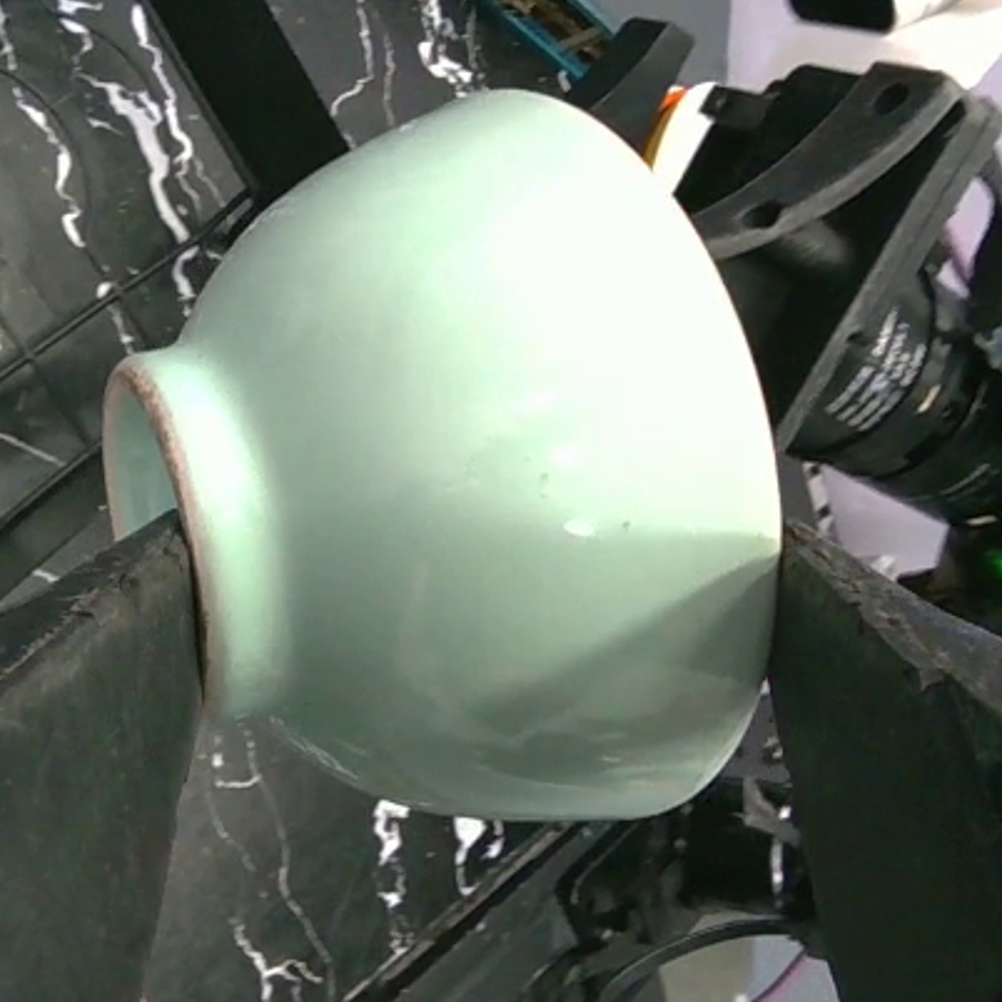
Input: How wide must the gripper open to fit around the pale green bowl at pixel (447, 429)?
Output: 7.5 centimetres
